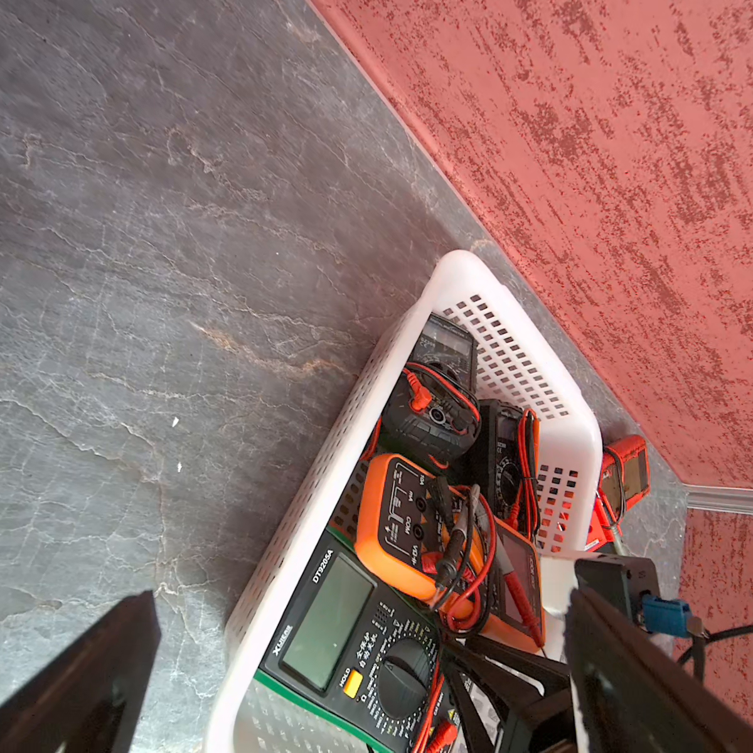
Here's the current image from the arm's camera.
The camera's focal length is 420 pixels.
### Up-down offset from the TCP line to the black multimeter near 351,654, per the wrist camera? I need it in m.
Down: 0.173 m.

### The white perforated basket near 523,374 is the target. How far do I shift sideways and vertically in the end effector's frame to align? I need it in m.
Right: 0.154 m and down: 0.091 m.

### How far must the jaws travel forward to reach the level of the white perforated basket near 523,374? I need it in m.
Around 0.289 m.

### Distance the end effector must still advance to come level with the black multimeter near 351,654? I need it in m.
Around 0.097 m.

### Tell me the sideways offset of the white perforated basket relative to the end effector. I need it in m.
Right: 0.154 m.

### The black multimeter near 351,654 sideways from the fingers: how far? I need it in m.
Left: 0.004 m.

